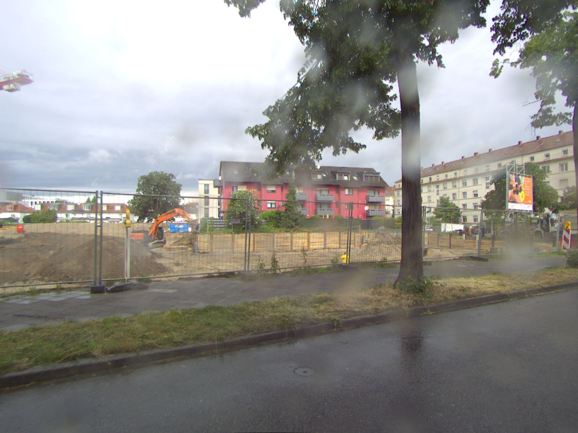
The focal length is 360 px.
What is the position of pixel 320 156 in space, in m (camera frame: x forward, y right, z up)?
(8.15, 0.71, 1.32)

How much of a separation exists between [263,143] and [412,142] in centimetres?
323

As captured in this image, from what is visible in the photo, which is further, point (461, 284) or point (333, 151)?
point (333, 151)

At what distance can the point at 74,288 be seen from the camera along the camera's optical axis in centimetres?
2092

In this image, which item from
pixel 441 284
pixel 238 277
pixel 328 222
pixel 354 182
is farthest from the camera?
pixel 354 182

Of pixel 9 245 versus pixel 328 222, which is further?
pixel 328 222

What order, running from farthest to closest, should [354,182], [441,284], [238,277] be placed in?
[354,182] > [238,277] > [441,284]

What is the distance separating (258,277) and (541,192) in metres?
54.4

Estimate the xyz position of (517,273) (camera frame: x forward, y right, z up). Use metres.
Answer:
(10.22, 6.39, -1.53)

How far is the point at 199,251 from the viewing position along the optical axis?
42004 mm

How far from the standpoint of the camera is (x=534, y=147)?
75.2 metres

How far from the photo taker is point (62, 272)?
24.1 m

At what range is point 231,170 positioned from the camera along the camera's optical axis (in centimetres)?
6768

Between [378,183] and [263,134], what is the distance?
70.2 metres

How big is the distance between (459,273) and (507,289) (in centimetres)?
167

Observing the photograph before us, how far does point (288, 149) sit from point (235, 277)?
3548mm

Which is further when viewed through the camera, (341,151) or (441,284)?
(341,151)

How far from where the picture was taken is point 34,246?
2600 cm

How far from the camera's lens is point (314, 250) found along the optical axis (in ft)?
148

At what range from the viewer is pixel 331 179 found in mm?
71642

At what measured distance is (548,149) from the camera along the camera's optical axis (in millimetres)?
72221

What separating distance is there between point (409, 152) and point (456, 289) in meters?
2.93

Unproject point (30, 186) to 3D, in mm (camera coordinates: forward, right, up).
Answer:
(6601, -4932, 555)
